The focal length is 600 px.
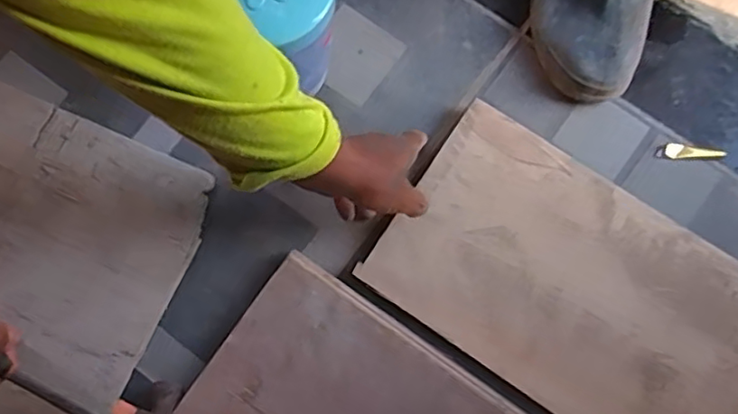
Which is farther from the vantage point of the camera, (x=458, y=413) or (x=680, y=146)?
(x=680, y=146)

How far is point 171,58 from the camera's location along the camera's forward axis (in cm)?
30.8

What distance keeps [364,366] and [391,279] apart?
0.084 m

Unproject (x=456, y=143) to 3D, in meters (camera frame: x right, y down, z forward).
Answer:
(0.082, -0.060, 0.593)

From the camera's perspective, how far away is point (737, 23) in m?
0.645

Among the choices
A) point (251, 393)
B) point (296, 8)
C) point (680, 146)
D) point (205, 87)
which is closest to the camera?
point (205, 87)

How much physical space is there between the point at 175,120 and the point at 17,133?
32.1 centimetres

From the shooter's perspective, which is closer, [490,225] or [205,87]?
[205,87]

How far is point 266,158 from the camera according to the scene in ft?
1.289

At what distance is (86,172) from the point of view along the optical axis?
565 mm

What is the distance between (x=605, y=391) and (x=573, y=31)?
0.338m

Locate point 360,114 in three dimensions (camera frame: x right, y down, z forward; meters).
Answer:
(-0.011, -0.094, 0.614)

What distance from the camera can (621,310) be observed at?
1.841ft

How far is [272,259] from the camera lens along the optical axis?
1.839ft

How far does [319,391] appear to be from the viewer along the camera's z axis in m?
0.532

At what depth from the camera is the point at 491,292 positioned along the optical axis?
562mm

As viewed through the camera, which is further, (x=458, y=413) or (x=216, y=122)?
(x=458, y=413)

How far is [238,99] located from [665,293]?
0.430 metres

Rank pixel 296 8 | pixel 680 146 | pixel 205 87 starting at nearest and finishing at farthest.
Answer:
pixel 205 87, pixel 296 8, pixel 680 146

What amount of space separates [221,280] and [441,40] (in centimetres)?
33.1

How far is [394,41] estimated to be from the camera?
0.631m

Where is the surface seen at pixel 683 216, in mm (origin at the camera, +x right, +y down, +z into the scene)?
(295, 10, 600)

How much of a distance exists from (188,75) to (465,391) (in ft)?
1.215
